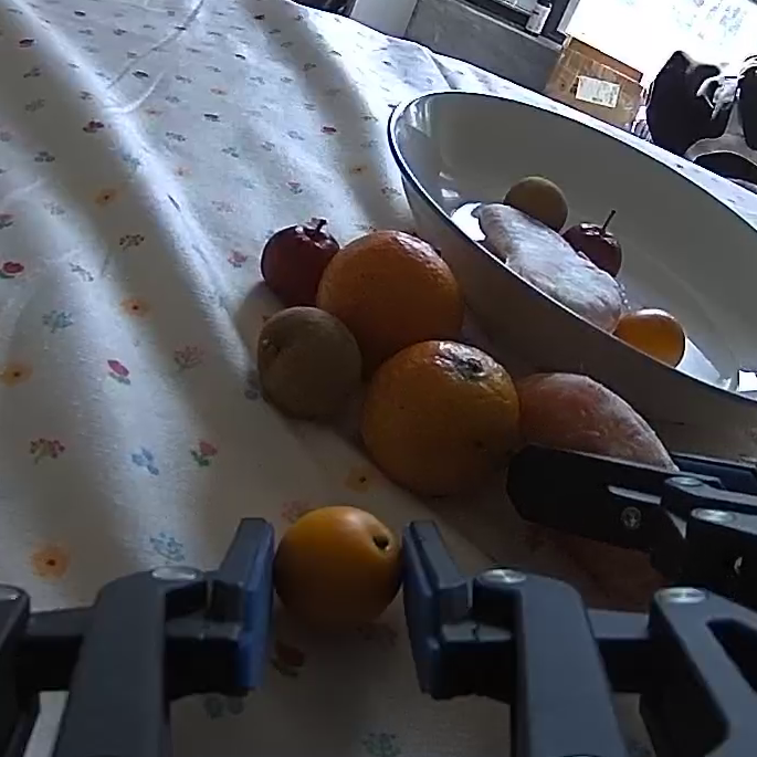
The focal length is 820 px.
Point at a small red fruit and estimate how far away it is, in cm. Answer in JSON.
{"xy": [297, 259], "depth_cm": 24.2}
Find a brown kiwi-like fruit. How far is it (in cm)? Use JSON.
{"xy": [306, 360], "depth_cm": 20.0}
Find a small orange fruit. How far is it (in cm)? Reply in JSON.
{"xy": [342, 548], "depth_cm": 14.5}
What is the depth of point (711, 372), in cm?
29.8
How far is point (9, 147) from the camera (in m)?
0.26
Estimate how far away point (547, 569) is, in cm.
18.7
